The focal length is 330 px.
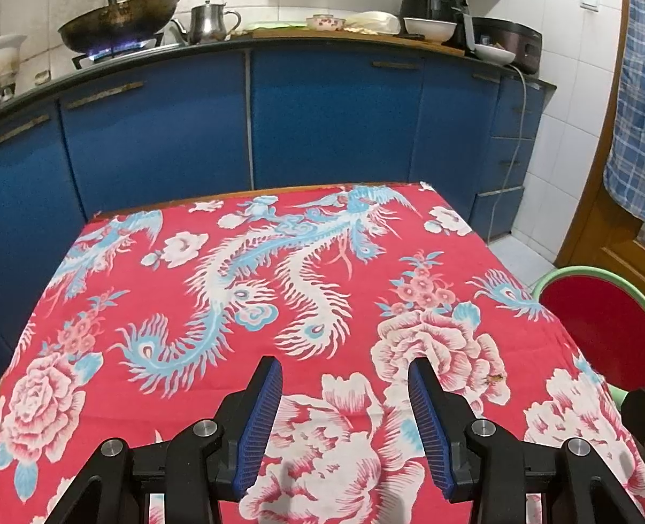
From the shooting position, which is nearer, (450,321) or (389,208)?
(450,321)

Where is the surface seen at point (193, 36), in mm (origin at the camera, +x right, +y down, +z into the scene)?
(-398, -678, 766)

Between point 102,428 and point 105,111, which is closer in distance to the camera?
point 102,428

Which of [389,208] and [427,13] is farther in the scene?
[427,13]

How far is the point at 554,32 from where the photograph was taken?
0.875m

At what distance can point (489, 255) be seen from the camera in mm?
360

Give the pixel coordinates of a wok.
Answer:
(120, 22)

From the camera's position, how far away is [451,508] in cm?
14.8

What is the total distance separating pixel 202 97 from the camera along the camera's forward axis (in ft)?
1.816

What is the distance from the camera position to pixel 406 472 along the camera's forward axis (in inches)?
6.76

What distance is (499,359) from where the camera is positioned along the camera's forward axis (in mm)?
237

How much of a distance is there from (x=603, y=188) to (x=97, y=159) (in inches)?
63.64

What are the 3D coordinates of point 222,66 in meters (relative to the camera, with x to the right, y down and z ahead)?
(-0.198, -0.377, 0.536)

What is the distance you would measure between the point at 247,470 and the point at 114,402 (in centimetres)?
21.1

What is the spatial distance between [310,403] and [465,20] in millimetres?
1172

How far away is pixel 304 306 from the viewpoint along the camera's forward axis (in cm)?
29.4

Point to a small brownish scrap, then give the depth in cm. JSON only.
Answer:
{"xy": [495, 378], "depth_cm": 22.0}

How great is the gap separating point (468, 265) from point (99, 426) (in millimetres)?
389

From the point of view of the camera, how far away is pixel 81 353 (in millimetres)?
240
